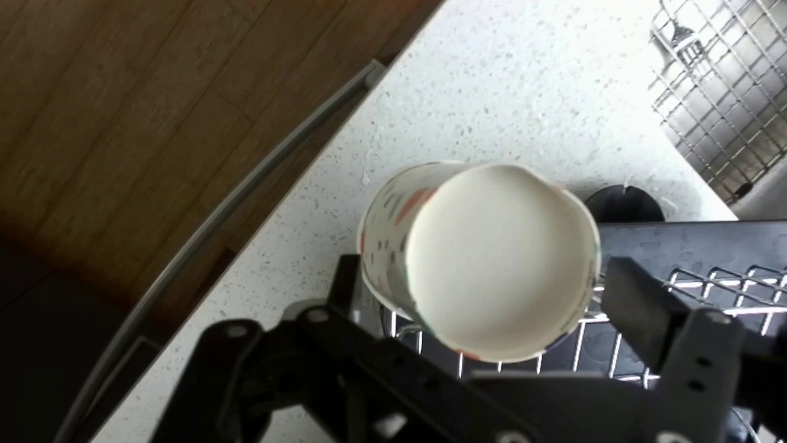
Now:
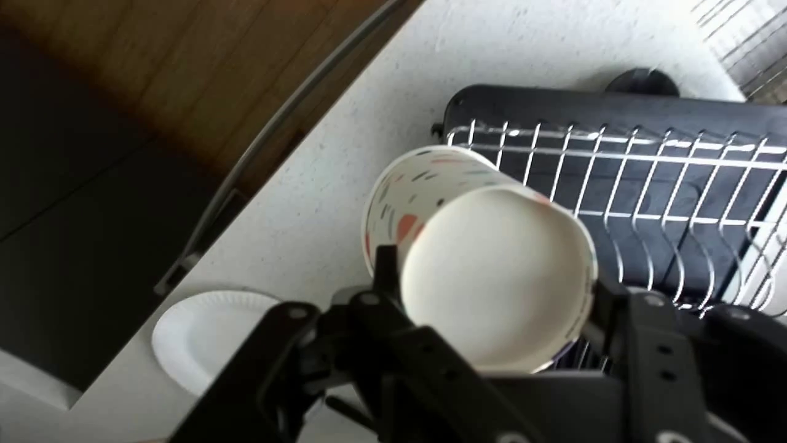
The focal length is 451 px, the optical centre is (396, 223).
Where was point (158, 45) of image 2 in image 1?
[61, 168]
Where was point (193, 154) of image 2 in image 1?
[104, 284]
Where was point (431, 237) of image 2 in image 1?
moved
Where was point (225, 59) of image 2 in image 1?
[140, 178]
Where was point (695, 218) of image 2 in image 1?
hidden
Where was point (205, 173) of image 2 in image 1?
[118, 305]
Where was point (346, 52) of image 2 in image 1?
[256, 183]
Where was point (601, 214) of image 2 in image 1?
hidden
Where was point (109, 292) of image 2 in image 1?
out of view
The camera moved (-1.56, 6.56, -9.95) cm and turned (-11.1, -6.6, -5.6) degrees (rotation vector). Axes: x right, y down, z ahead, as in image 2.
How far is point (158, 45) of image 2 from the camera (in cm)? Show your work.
In image 1: (61, 168)
Lens distortion: small
Corrected for the turn = (61, 168) rotated by (11.1, 6.6, 5.6) degrees = (133, 54)
Disparity in x = 133 − 158 = -25 px
Pixels from centre = 133 − 396 = -263 px
Depth = (focal length × move right − pixels from centre × move ahead) / disparity = (451 × (-1.56) − (-263) × (-9.95)) / (-25) = (-703.56 − 2616.85) / (-25) = -3320.41 / (-25) = 132.8 cm
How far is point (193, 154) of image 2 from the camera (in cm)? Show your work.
In image 1: (104, 284)
Lens distortion: small
Corrected for the turn = (104, 284) rotated by (11.1, 6.6, 5.6) degrees = (173, 171)
Disparity in x = 173 − 193 = -20 px
Pixels from centre = 173 − 396 = -223 px
Depth = (focal length × move right − pixels from centre × move ahead) / disparity = (451 × (-1.56) − (-223) × (-9.95)) / (-20) = (-703.56 − 2218.85) / (-20) = -2922.41 / (-20) = 146.1 cm
